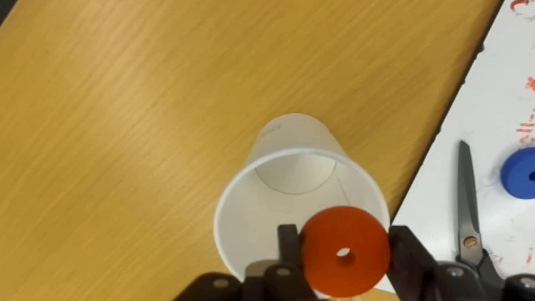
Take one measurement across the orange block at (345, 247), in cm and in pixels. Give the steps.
Real size ≈ 3.6 cm
Edge pixels: (339, 206), (352, 296)
Size in pixels = sqrt((352 - 339)^2 + (296 - 206)^2) = 91 px
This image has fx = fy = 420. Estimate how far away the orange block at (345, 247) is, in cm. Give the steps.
Distance = focal length * real size / size in pixels = 420 * 3.6 / 91 = 16.6 cm
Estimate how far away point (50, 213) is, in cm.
33.4
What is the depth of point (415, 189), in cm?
31.1
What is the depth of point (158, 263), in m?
0.353
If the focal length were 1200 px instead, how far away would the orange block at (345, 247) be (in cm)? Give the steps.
Distance = focal length * real size / size in pixels = 1200 * 3.6 / 91 = 47.5 cm
